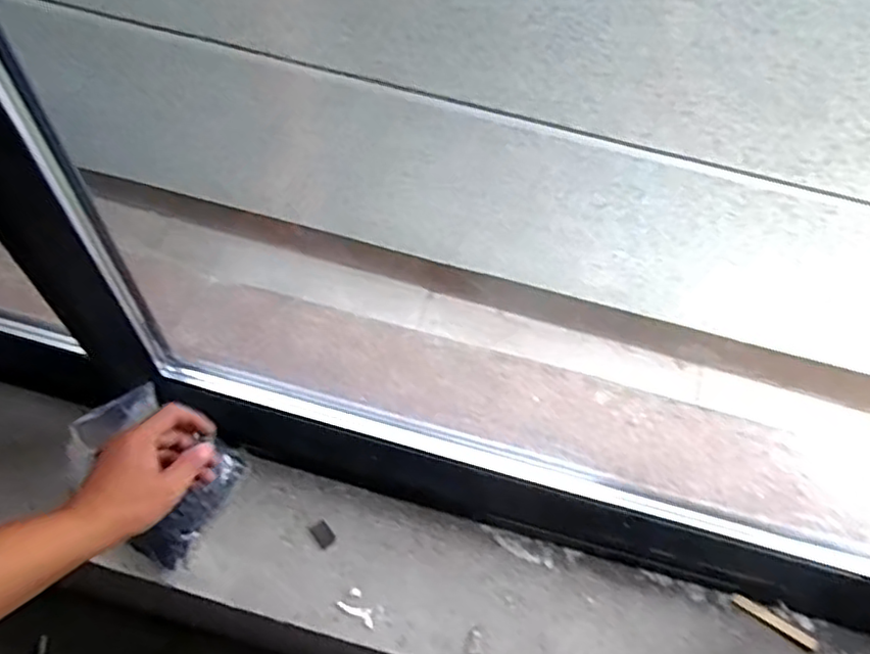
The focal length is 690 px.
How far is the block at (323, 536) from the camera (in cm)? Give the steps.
Opposite edges: (314, 523), (331, 546)
True size ≈ 3.7 cm
Apparent size = √((331 - 314)² + (546 - 523)²) = 29 px
Depth = focal length × true size / apparent size = 690 × 3.7 / 29 = 88.0 cm
